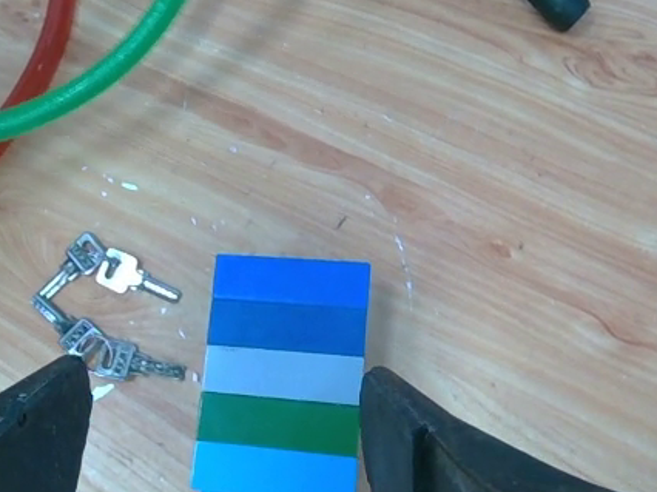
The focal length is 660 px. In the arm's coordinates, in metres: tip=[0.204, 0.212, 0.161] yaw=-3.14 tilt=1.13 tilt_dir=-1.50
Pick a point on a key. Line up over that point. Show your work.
Key: at (121, 273)
Going straight down, the gripper lands at: (278, 410)
Error right in the picture ≈ -0.077 m
Error up in the picture ≈ 0.068 m
Picture right, in the arm's axes = (cos(yaw), sin(yaw)) = (cos(-3.14), sin(-3.14)) = (-1.000, -0.002)
Picture up, in the arm's axes = (-sin(yaw), cos(yaw)) = (0.002, -1.000)
Move = error right · picture right + error up · picture up = -0.077 · (-1.000, -0.002) + 0.068 · (0.002, -1.000) = (0.077, -0.068) m
New position = tip + move = (0.204, 0.212) + (0.077, -0.068) = (0.281, 0.144) m
Distance to move = √(0.077² + (-0.068)²) = 0.103 m
Already lined up (within 0.02 m)? 0.103 ≥ 0.02, so no
